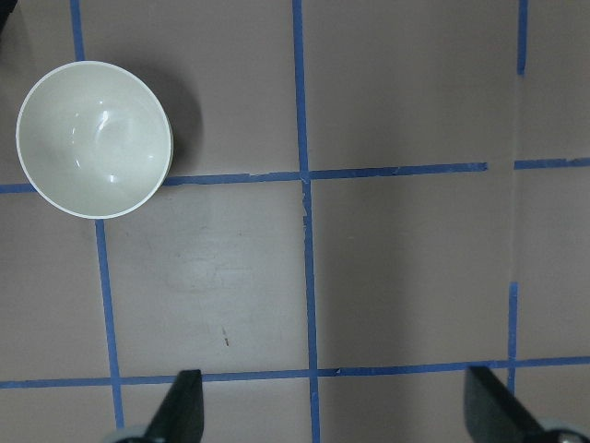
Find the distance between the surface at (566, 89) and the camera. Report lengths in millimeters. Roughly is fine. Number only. 470
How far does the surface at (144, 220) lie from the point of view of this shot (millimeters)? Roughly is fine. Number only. 492
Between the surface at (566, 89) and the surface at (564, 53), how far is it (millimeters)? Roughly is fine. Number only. 38
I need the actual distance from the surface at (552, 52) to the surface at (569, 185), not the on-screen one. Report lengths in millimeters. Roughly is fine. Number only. 149
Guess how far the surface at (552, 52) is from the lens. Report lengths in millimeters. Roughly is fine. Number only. 465
